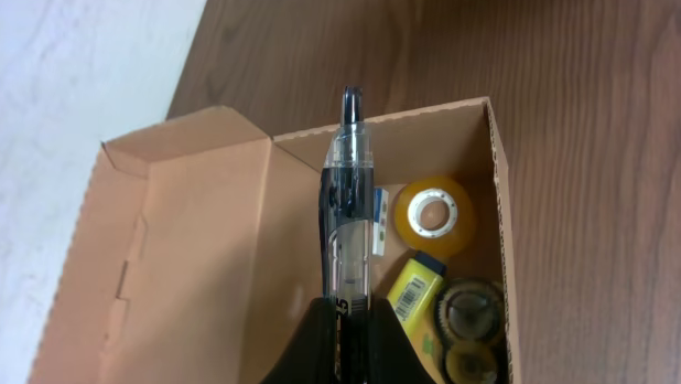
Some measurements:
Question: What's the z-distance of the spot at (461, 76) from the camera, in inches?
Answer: Depth: 11.4 inches.

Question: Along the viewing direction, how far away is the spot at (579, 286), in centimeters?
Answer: 20.8 centimeters, roughly.

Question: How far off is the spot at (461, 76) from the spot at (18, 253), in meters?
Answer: Roughly 0.465 meters in a straight line.

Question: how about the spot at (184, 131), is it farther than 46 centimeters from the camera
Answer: no

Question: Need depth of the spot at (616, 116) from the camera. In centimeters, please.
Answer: Roughly 22.5 centimeters from the viewpoint.

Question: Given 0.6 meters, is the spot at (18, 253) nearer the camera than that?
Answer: yes

